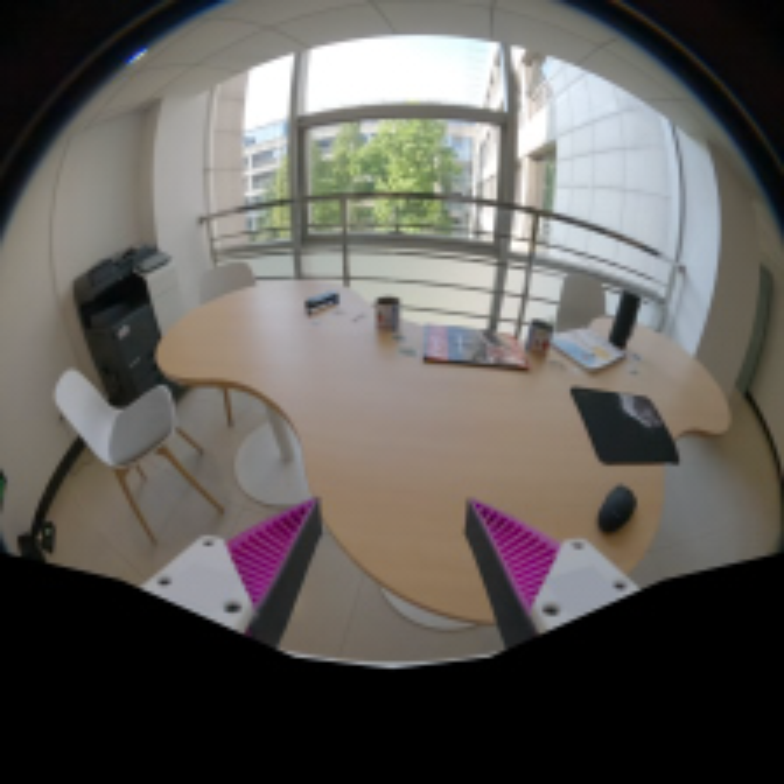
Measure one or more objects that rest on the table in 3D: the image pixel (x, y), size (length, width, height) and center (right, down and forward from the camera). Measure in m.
- black computer mouse: [617, 509], [0.076, 0.061, 0.045], [0.367, 0.195, 0.369] m

